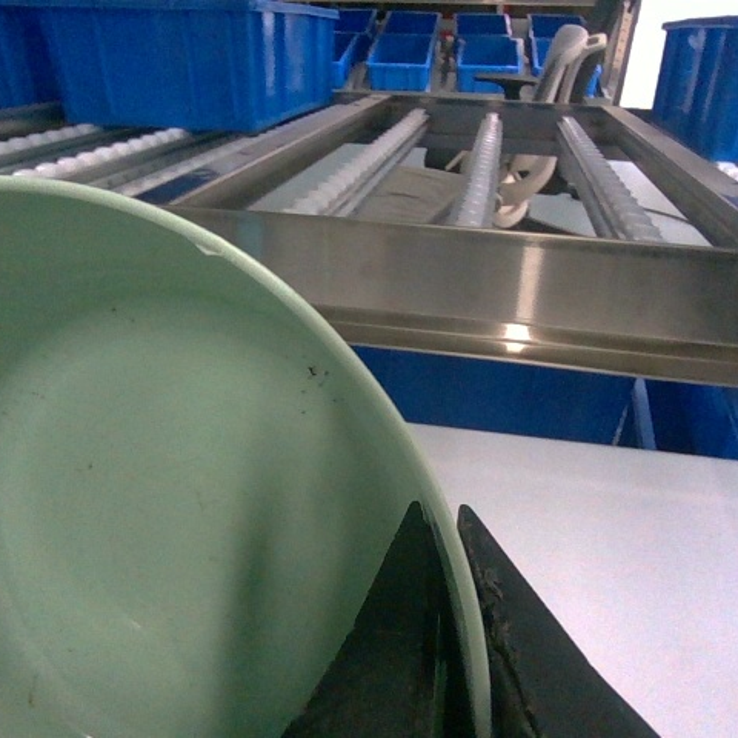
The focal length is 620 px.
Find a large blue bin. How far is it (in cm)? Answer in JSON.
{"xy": [203, 65], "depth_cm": 89.1}
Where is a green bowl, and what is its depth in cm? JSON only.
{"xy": [151, 480], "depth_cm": 12.1}
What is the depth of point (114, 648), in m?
0.125
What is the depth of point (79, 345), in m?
0.116
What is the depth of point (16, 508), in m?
0.126
